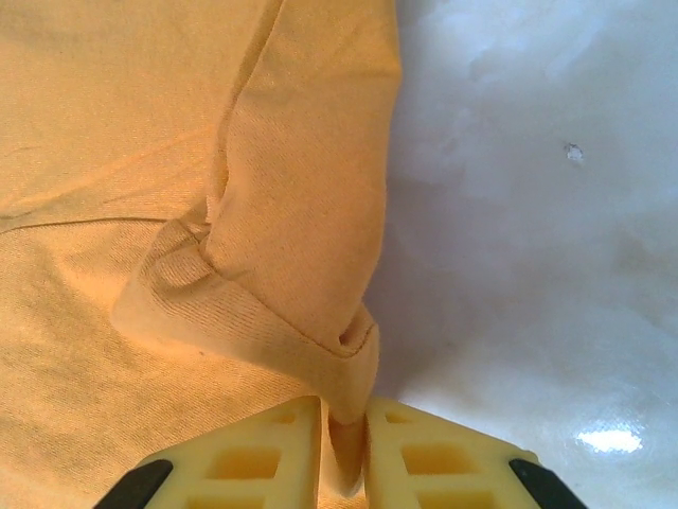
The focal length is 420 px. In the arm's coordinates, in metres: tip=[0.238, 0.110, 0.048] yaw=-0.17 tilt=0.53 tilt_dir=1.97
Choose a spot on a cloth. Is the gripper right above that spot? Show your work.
Cloth: pixel (194, 145)
Going straight down, the gripper lands at: (342, 416)
Offset right in the picture ≈ -0.058 m
Offset up in the picture ≈ 0.072 m
Picture right, in the arm's axes = (cos(yaw), sin(yaw)) = (cos(-0.17), sin(-0.17)) = (0.986, -0.169)
Picture up, in the arm's axes = (-sin(yaw), cos(yaw)) = (0.169, 0.986)
Move = offset right × picture right + offset up × picture up = -0.058 × (0.986, -0.169) + 0.072 × (0.169, 0.986) = (-0.045, 0.081) m
Goal = tip + move = (0.238, 0.110) + (-0.045, 0.081) = (0.193, 0.191) m
Distance to move = √((-0.045)² + 0.081²) = 0.093 m
Lined up (within 0.02 m)? 0.093 ≥ 0.02, so no
